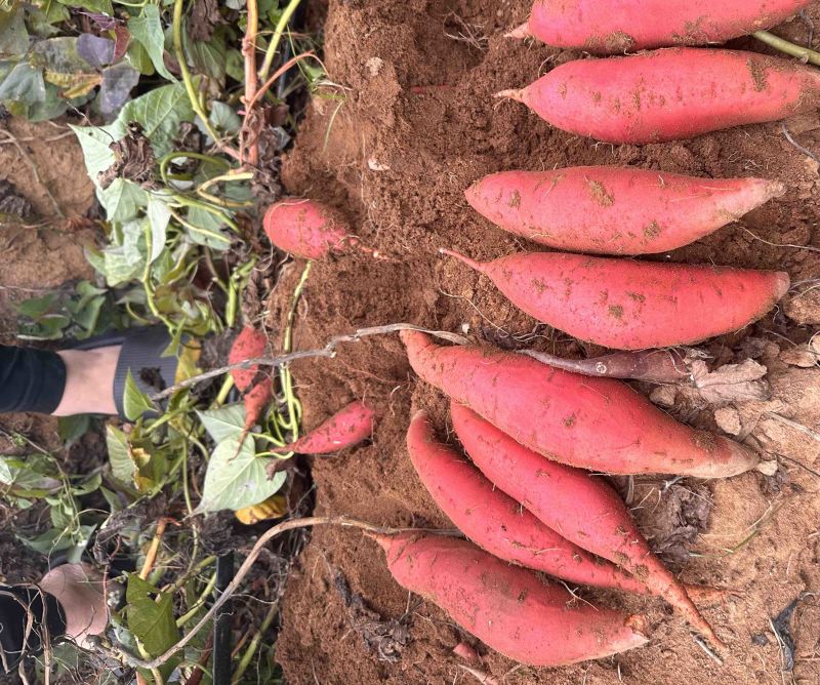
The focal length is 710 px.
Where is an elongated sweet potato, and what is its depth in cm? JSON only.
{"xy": [574, 414], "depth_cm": 38.1}
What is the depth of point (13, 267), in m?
0.640
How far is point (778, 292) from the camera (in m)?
0.366
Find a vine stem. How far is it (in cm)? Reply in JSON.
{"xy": [255, 556], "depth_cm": 49.2}
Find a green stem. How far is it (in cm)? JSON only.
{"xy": [287, 348], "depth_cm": 51.9}
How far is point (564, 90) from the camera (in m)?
0.397
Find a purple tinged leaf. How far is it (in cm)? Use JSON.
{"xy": [117, 86], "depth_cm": 54.6}
